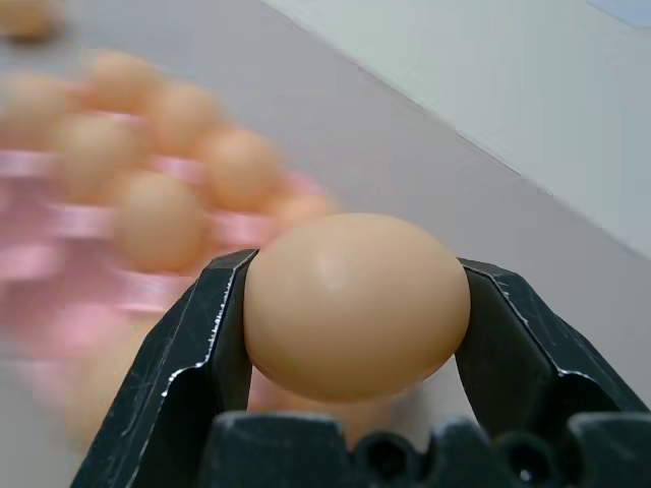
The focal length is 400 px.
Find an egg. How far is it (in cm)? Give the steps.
Location: (355, 303)
Endpoints: (244, 308), (469, 308)
Apparent size = 469 − 244 = 225 px
Actual size ≈ 4.4 cm
Depth = focal length × actual size / apparent size = 400 × 4.4 / 225 = 7.8 cm
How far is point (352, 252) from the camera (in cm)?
7.7
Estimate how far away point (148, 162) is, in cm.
18.8
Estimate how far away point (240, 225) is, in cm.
17.9
